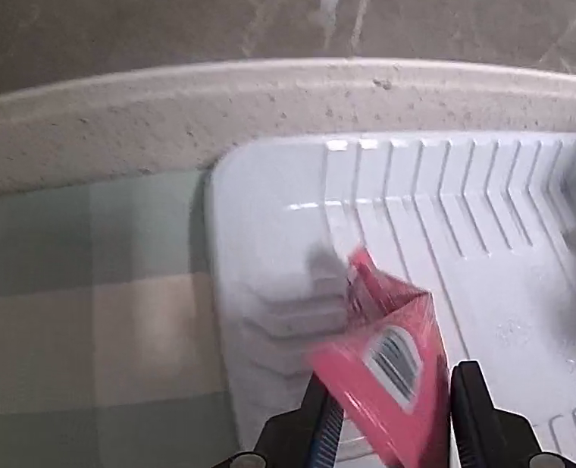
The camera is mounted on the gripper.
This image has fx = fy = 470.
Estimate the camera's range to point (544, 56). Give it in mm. About 181 mm.
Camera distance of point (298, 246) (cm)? About 20.3 cm.
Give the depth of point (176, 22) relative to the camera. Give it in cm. About 16.1 cm.
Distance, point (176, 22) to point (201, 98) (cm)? About 3.3 cm.
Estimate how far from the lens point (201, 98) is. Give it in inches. About 7.1 in.
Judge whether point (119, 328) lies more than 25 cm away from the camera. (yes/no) No.
